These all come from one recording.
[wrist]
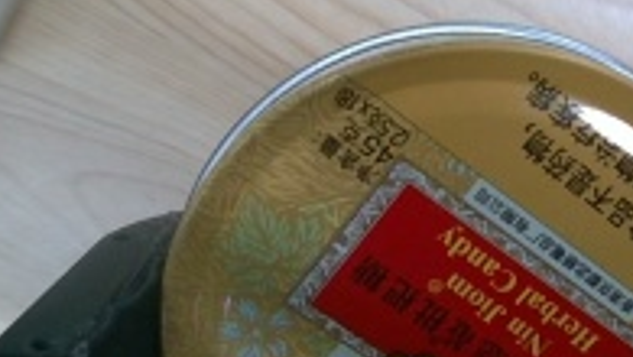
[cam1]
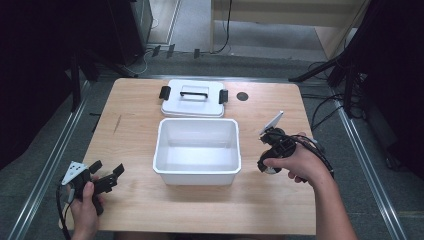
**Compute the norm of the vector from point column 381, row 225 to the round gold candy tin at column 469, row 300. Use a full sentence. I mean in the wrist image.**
The vector from point column 381, row 225 to the round gold candy tin at column 469, row 300 has a length of 12 mm.

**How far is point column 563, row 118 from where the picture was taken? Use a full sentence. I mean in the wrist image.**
The distance from the camera to point column 563, row 118 is 68 mm.

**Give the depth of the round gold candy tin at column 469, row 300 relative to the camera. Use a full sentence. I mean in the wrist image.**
By my estimate, the round gold candy tin at column 469, row 300 is 73 mm from the camera.

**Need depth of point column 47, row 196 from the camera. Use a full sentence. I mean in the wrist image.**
The camera is separated from point column 47, row 196 by 189 mm.

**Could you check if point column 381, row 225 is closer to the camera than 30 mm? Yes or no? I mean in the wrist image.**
no

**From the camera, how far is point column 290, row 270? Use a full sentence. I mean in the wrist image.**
The distance from the camera to point column 290, row 270 is 75 mm.

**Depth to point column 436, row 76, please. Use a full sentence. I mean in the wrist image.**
Point column 436, row 76 lies at roughly 68 mm from the camera.

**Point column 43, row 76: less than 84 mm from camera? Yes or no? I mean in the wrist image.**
no

